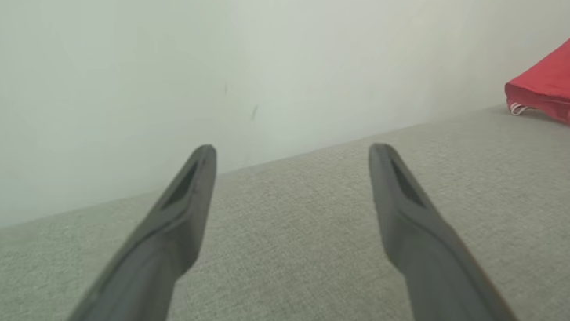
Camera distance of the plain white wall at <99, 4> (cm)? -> about 36.1 cm
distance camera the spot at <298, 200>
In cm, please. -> about 25.2 cm
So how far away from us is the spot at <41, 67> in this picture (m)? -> about 0.355 m
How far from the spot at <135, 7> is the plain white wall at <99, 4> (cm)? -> about 3.3 cm
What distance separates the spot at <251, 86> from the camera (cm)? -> about 46.8 cm
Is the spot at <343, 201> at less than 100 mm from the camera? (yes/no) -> no
